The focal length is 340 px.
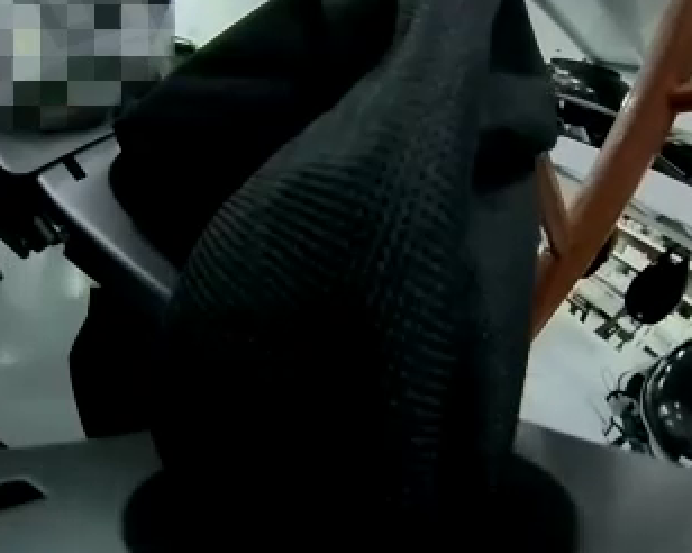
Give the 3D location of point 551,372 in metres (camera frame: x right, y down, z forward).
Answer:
(0.444, 0.220, 0.669)

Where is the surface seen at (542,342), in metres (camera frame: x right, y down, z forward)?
(0.487, 0.177, 0.777)

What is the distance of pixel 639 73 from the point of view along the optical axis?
141mm

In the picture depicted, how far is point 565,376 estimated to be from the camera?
0.665m

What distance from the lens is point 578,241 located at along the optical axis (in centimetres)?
18.8

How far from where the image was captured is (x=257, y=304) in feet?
0.254

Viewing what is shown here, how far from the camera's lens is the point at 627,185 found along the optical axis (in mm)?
164

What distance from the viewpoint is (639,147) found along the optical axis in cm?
15.0

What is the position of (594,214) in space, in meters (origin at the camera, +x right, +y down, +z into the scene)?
(0.154, -0.035, 0.179)

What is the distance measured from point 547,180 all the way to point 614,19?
100.6 cm

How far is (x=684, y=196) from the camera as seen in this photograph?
1.132 ft

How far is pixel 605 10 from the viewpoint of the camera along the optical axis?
1.933ft

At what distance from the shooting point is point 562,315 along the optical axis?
973 millimetres

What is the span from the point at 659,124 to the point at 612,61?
1265 mm
